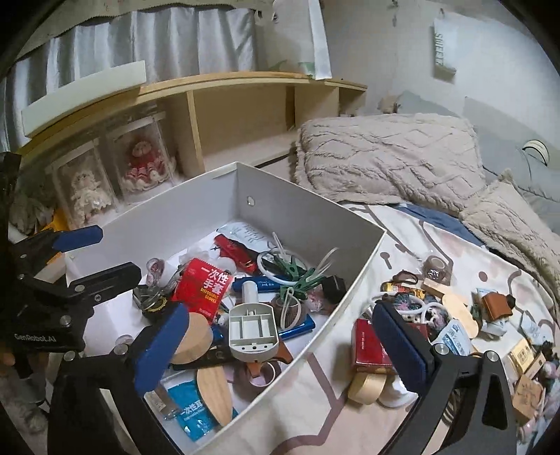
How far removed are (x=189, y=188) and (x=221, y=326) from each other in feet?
0.654

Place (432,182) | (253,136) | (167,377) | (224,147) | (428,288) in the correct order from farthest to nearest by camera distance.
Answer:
(253,136)
(224,147)
(432,182)
(428,288)
(167,377)

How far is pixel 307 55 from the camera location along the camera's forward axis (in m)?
0.544

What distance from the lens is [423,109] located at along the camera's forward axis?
0.573 m

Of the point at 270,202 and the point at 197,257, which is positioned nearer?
the point at 197,257

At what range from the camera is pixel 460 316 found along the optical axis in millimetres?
224

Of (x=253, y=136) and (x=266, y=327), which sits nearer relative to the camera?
(x=266, y=327)

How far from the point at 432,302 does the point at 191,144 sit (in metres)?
0.586

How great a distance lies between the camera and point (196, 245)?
0.350 metres

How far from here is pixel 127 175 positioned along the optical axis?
44.8 cm

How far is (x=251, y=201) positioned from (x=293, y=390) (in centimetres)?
29.6

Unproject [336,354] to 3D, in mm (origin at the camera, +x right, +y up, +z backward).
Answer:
(65, -135, -227)

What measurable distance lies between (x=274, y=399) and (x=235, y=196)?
323 millimetres

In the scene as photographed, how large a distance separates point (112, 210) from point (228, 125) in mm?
543

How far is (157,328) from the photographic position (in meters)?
0.077

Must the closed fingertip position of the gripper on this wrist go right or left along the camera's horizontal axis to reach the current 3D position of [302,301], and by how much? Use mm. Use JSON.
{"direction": "right", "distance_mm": 23}

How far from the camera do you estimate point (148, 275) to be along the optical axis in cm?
26.0

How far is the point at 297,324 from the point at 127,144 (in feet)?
1.924

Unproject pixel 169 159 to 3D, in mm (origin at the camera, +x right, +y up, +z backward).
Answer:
(-295, 215, -482)

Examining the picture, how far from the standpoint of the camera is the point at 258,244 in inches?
13.18

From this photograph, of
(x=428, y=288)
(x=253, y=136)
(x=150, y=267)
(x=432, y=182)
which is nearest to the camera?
(x=150, y=267)

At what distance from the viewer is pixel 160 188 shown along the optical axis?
495 mm

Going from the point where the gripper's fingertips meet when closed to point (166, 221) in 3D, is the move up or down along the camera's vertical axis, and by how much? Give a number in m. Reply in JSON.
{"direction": "up", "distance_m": 0.066}

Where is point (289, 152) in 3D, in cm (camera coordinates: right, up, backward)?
(2.7, 31.4, -72.5)

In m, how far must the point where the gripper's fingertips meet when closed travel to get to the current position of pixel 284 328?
0.118

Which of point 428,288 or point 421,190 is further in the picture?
point 421,190

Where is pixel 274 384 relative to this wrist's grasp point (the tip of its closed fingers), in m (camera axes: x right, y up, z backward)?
(-0.006, -0.050, 0.019)
